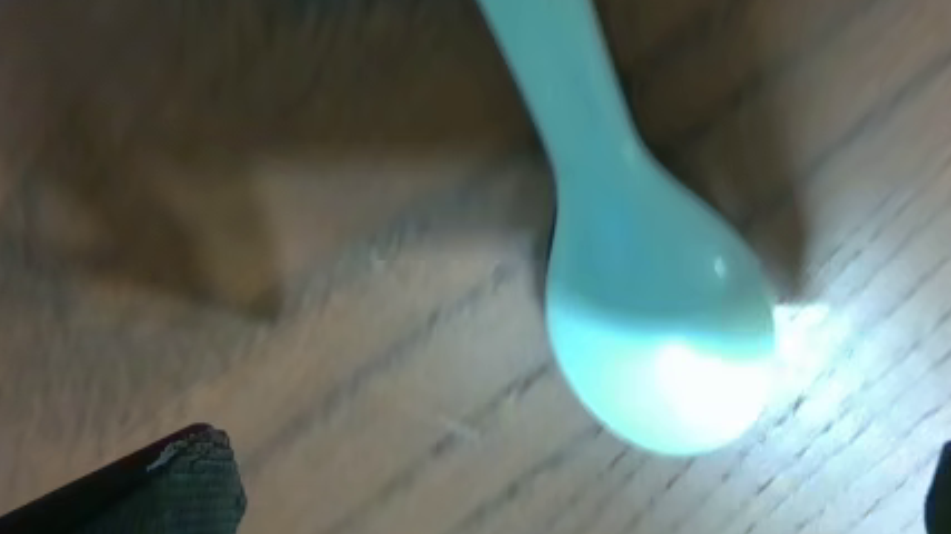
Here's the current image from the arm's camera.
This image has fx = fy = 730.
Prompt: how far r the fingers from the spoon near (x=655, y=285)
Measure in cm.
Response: Measured from the fingertips, the spoon near (x=655, y=285) is 3.2 cm away.

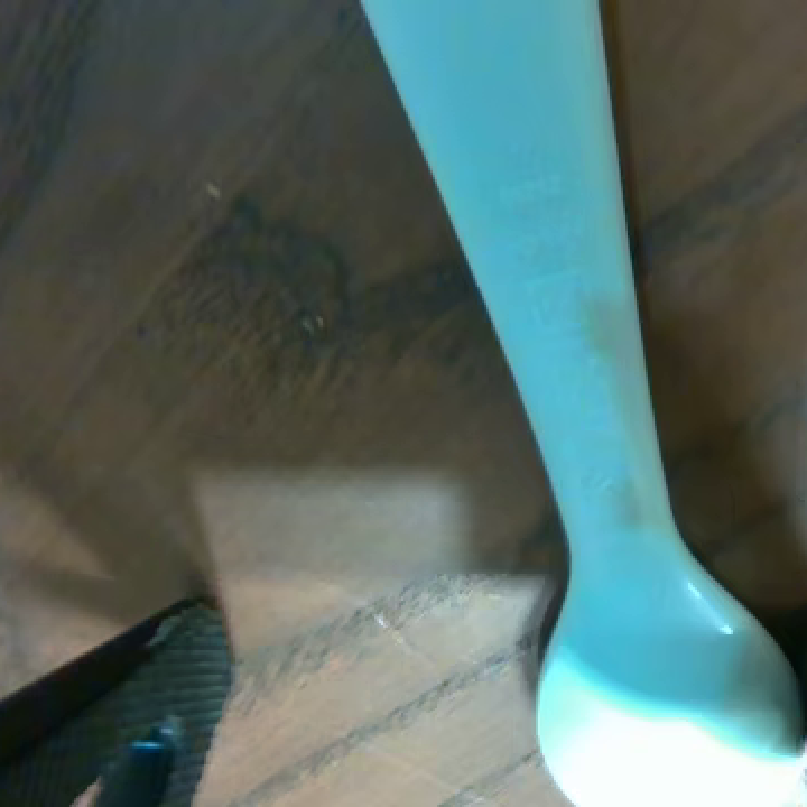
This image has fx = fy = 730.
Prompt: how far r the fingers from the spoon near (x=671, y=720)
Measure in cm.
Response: Measured from the fingertips, the spoon near (x=671, y=720) is 2.2 cm away.

